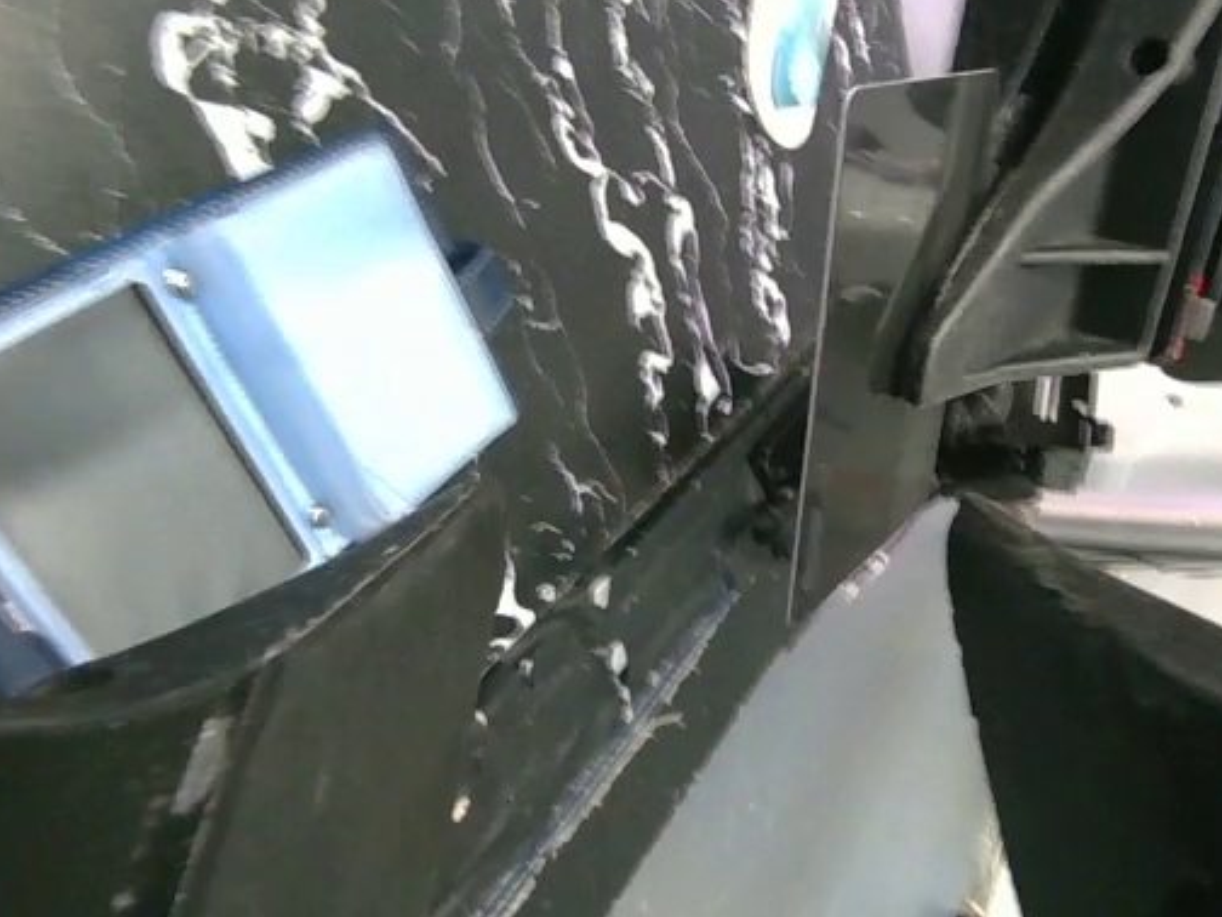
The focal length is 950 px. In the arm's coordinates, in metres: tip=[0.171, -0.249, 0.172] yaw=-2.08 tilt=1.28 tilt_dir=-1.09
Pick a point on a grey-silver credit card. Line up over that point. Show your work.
Grey-silver credit card: at (912, 171)
Going straight down, the gripper lands at: (170, 479)
Offset right in the picture: about 0.014 m
Offset up in the picture: about 0.053 m
Picture right, in the arm's axes = (cos(yaw), sin(yaw)) = (cos(-2.08), sin(-2.08)) = (-0.487, -0.873)
Picture up, in the arm's axes = (-sin(yaw), cos(yaw)) = (0.873, -0.487)
Move = offset right * picture right + offset up * picture up = 0.014 * (-0.487, -0.873) + 0.053 * (0.873, -0.487) = (0.039, -0.038) m
New position = tip + move = (0.171, -0.249) + (0.039, -0.038) = (0.210, -0.287) m
Length of the move = sqrt(0.039^2 + (-0.038)^2) = 0.054 m
Lined up to begin with (within 0.02 m)? 0.054 >= 0.02, so no
